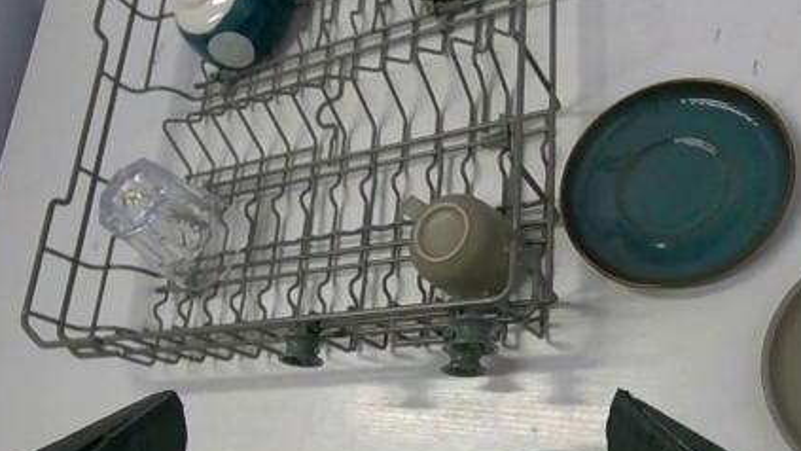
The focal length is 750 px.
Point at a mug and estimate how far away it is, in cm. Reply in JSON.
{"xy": [461, 241], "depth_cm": 46.1}
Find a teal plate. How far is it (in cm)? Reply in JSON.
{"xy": [678, 179], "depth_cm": 46.6}
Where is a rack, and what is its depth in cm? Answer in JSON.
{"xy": [392, 97], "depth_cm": 60.8}
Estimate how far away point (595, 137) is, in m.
0.496
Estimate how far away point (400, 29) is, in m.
0.625
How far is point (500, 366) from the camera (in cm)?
49.5
